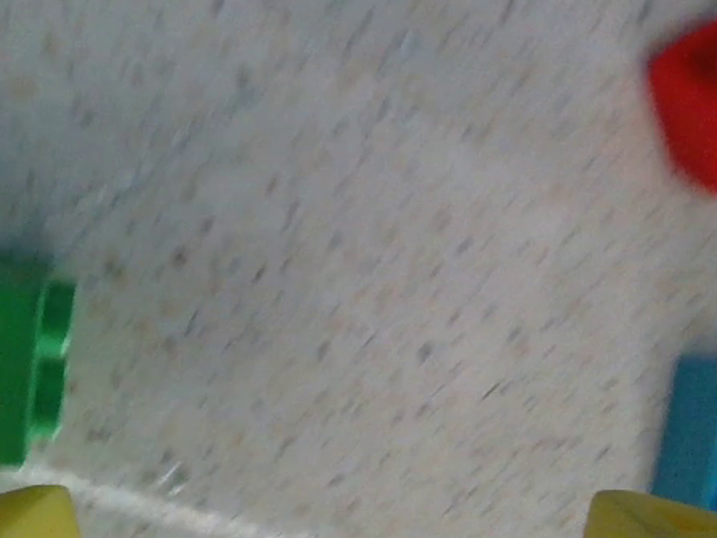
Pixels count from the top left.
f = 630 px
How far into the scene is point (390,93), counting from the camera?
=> 14.7 cm.
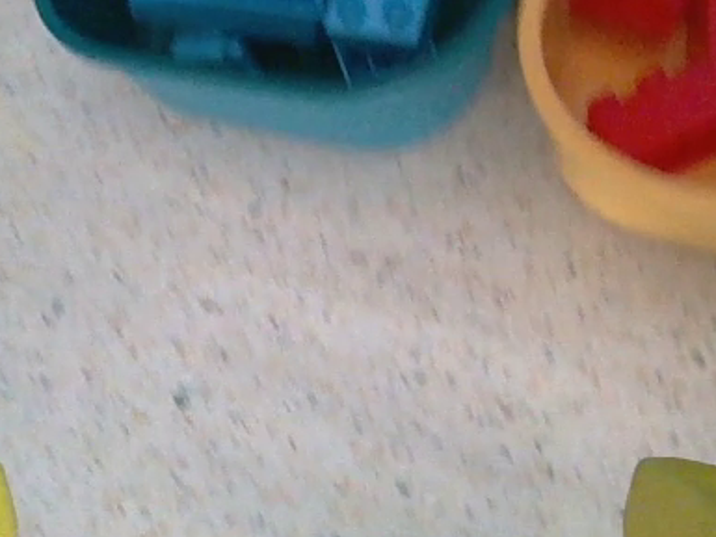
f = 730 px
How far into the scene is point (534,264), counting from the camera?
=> 24.4 cm.
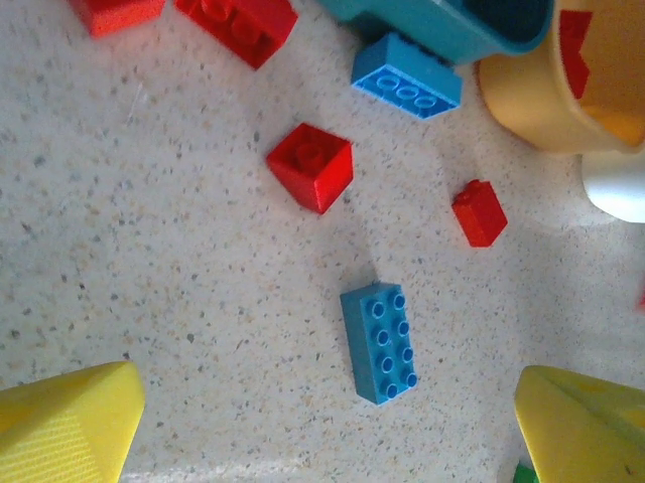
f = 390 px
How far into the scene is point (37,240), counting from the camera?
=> 15.3 cm.
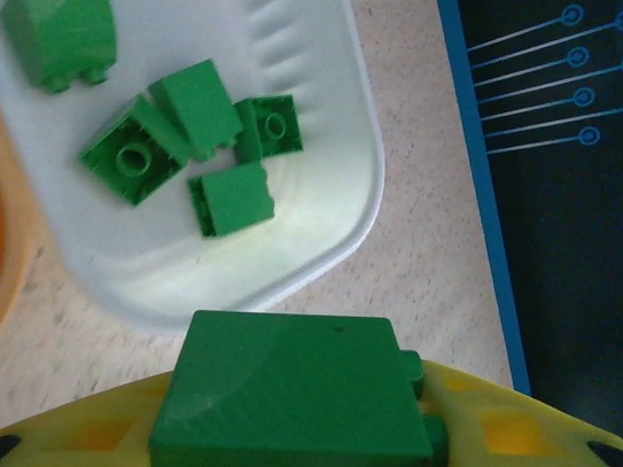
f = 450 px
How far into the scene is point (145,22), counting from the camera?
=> 20.5 cm.
